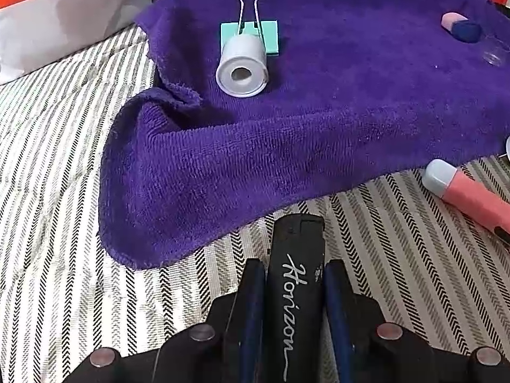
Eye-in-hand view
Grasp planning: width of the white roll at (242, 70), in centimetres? About 2.8 centimetres.
